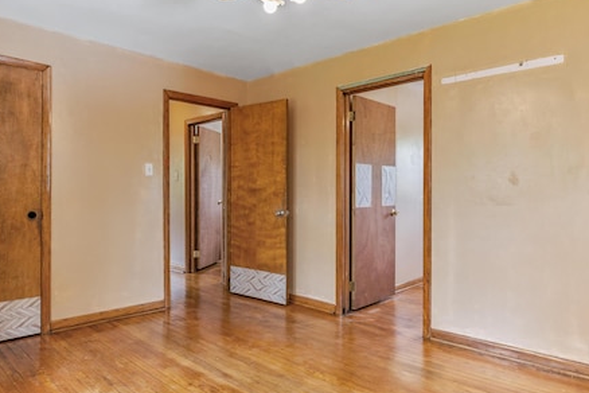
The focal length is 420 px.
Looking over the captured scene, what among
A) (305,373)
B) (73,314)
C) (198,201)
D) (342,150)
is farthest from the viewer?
(198,201)

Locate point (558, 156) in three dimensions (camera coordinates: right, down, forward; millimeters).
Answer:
(1662, -248, 2738)

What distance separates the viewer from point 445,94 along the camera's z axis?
321 cm

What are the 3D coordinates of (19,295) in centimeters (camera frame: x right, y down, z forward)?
(-211, 76, 305)

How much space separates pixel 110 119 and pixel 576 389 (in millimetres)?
3828

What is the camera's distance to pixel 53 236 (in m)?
3.21

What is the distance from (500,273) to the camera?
2.95 m

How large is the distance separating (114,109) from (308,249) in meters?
2.22

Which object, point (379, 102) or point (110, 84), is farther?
point (379, 102)

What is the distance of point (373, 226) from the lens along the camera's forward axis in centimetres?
423

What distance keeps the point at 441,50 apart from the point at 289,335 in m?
2.48

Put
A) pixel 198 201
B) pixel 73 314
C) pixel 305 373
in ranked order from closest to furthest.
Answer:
1. pixel 305 373
2. pixel 73 314
3. pixel 198 201

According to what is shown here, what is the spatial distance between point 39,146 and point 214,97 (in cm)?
182

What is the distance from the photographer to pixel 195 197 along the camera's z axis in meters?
5.70

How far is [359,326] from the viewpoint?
3524 mm

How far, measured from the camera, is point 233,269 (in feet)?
15.0

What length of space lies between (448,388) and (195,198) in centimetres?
414

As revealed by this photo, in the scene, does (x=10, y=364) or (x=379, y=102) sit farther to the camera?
(x=379, y=102)

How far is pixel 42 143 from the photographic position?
10.4 ft

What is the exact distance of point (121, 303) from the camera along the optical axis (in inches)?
142

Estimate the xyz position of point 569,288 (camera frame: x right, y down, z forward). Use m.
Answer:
(1.71, 0.58, 2.69)

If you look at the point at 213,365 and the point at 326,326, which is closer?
the point at 213,365

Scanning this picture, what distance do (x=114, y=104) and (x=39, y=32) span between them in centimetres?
75
